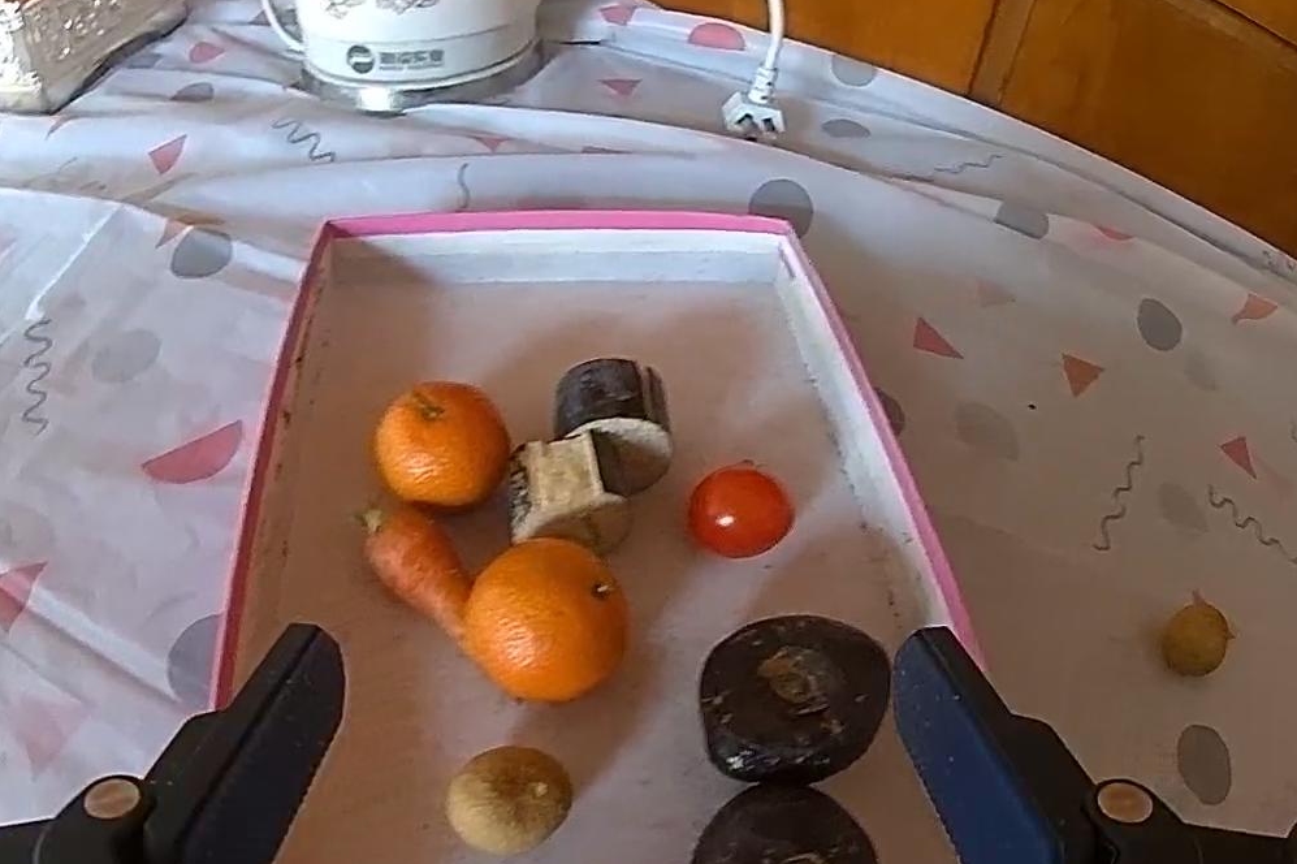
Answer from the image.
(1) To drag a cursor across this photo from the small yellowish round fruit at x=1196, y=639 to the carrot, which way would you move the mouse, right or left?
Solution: left
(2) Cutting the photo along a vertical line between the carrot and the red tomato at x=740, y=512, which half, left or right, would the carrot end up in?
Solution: left
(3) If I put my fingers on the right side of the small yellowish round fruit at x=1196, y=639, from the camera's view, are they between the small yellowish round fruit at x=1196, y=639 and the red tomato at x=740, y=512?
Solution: no
